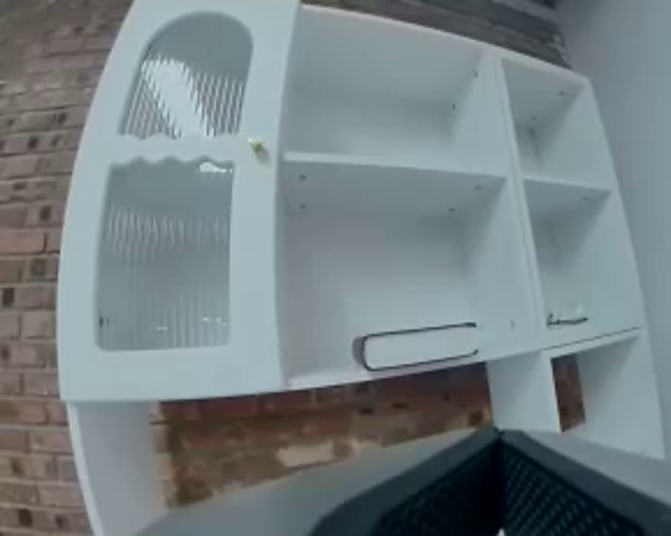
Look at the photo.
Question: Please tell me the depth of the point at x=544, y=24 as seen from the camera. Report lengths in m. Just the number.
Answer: 1.078

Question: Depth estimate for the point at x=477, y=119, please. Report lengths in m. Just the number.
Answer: 0.681

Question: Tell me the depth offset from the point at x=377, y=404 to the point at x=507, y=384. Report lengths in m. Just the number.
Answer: -0.134

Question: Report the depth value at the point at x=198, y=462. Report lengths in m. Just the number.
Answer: 0.721

